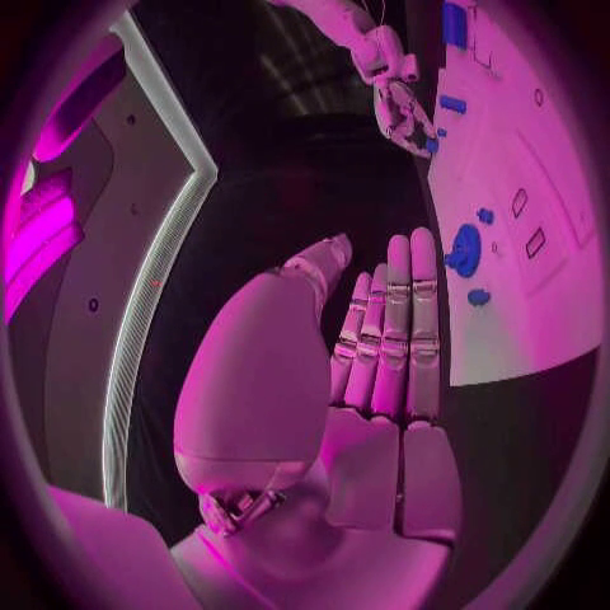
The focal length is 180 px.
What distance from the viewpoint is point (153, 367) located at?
2.560 ft

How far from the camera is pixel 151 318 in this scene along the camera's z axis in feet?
2.908
